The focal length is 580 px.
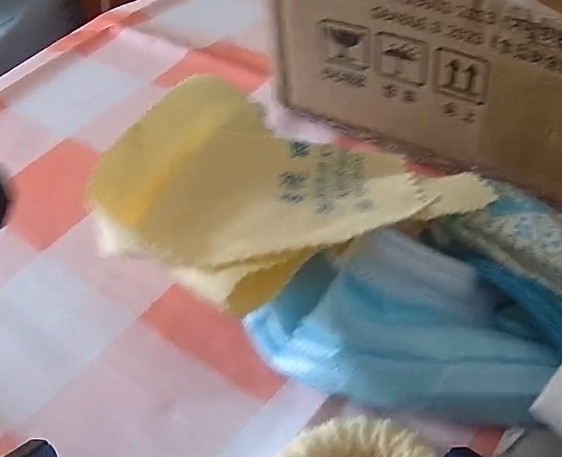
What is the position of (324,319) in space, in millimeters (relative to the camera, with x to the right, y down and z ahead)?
(11, 23, 149)

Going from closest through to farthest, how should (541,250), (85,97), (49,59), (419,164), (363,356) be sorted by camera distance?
1. (363,356)
2. (541,250)
3. (419,164)
4. (85,97)
5. (49,59)

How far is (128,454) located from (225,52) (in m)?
0.232

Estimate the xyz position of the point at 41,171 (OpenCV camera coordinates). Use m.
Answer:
(-0.108, -0.028, 0.253)

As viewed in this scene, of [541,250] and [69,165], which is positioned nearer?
[541,250]

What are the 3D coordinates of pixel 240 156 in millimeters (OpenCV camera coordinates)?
(-13, -23, 190)

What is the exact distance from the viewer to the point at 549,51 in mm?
178

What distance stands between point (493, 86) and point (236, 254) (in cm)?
12.0

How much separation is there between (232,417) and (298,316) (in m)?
0.036

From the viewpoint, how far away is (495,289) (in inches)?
6.59

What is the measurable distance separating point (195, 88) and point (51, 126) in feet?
0.405

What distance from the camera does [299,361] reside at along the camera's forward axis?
15.4 cm

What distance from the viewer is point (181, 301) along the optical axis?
0.195 meters

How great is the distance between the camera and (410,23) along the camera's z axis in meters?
0.204

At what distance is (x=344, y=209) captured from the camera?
0.169 meters

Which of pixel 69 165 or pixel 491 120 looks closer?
pixel 491 120

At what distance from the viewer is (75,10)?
68.1 centimetres

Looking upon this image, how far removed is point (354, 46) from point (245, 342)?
0.122 metres

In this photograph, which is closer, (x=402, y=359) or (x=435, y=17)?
(x=402, y=359)

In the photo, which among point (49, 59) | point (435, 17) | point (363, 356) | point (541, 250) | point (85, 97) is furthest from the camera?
point (49, 59)

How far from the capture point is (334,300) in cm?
14.8

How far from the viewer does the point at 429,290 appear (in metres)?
0.158

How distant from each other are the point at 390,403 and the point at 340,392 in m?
0.014
